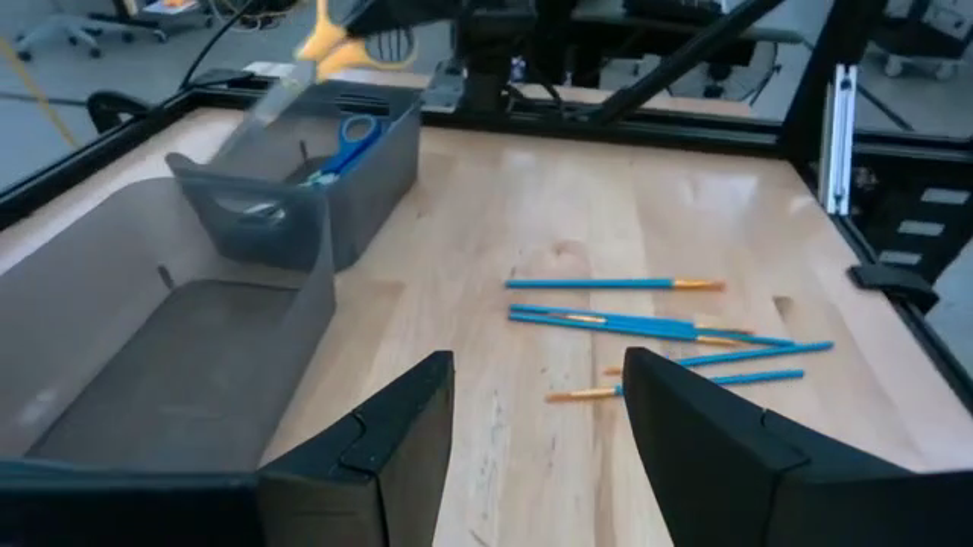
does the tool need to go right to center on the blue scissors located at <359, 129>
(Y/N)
N.
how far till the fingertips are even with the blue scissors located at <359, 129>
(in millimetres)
387 mm.
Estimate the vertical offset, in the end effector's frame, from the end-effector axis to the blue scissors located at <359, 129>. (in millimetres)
Up 29 mm.
